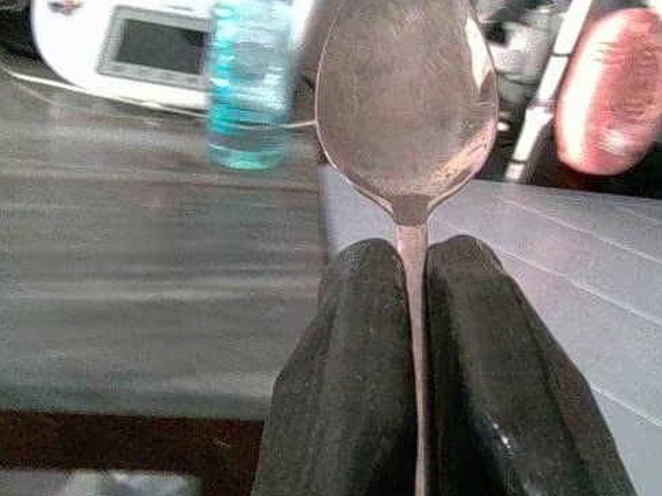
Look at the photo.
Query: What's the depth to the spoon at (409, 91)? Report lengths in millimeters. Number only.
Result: 120
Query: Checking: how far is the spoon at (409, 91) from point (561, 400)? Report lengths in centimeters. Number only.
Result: 7.9
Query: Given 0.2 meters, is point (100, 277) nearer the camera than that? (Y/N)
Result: N
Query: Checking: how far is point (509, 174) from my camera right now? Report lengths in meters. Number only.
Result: 0.567
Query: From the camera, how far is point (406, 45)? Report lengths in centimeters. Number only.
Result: 12.1
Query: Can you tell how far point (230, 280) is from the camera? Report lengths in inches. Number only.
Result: 12.8
